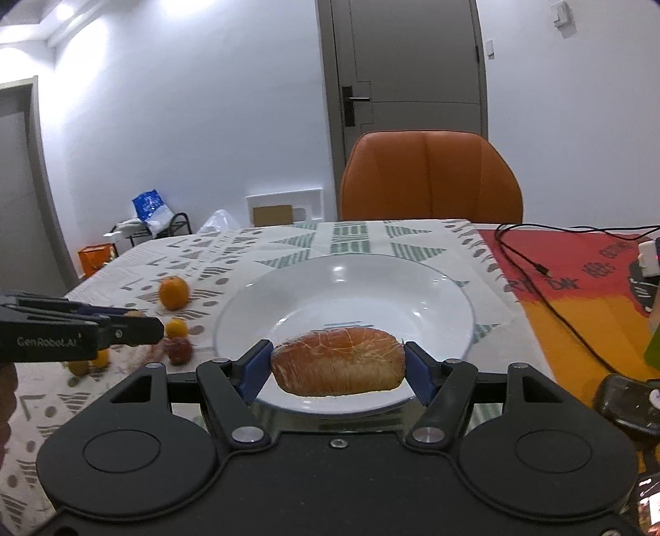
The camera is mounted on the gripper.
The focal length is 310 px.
### How far is the surface at (272, 12) from the surface at (149, 311), in mm?
That's roughly 1788 mm.

### how much further is the surface at (272, 12) than the surface at (149, 311) from the cam
I need it in mm.
The surface at (272, 12) is farther by 923 mm.

### Is the surface at (573, 389) or the surface at (280, 93) the nearer one?
That would be the surface at (573, 389).

### What's the depth of the surface at (162, 240) in this frame, in mm?
Estimated at 587 mm.

### From this vantage point, how far off is the plate at (454, 289), in mm?
Somewhere near 254 mm.

### How much distance separates the camera from the surface at (425, 31), in mm?
Its depth is about 1246 mm.

### If I'm looking through this camera, how far away is the surface at (267, 188), in mm?
About 1749 mm from the camera.

